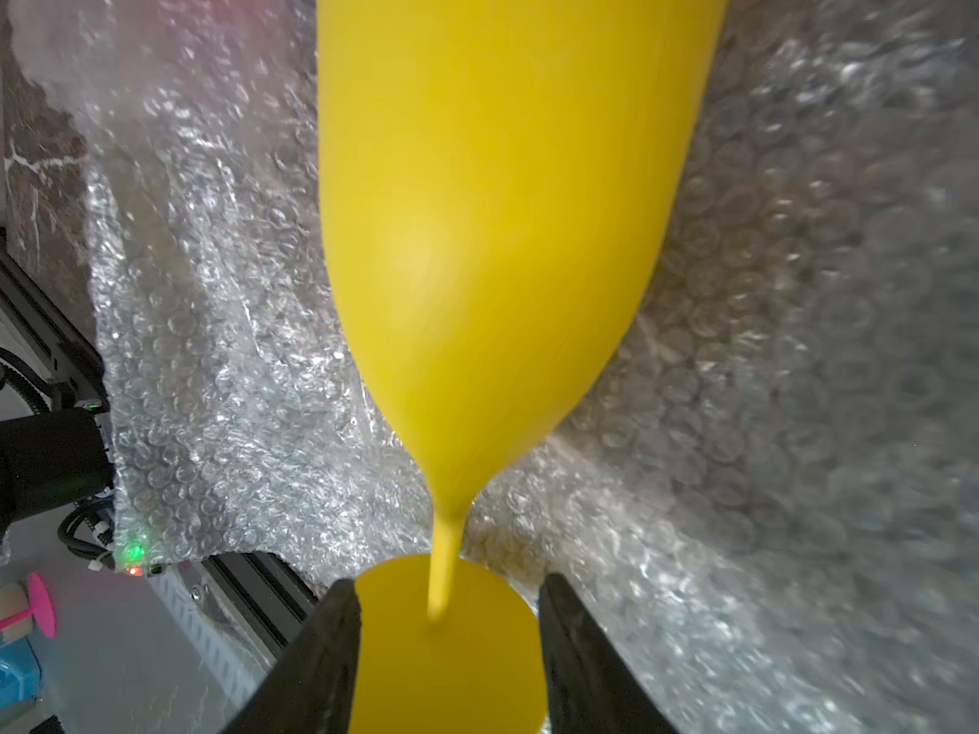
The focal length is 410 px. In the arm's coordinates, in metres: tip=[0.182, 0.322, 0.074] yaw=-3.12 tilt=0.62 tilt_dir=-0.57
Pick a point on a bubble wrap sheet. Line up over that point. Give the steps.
Bubble wrap sheet: at (778, 500)
Spot straight below the gripper: (541, 491)
Error right in the picture ≈ 0.067 m
Error up in the picture ≈ 0.014 m, ignoring height (the point only appears below the landing spot because of the viewpoint)
Picture right, in the arm's axes = (cos(yaw), sin(yaw)) = (cos(-3.12), sin(-3.12)) = (-1.000, -0.022)
Picture up, in the arm's axes = (-sin(yaw), cos(yaw)) = (0.022, -1.000)
Move = error right · picture right + error up · picture up = 0.067 · (-1.000, -0.022) + 0.014 · (0.022, -1.000) = (-0.067, -0.015) m
Target = tip + move = (0.182, 0.322) + (-0.067, -0.015) = (0.115, 0.307) m
Distance to move = √((-0.067)² + (-0.015)²) = 0.069 m
Already lined up (within 0.02 m)? 0.069 ≥ 0.02, so no
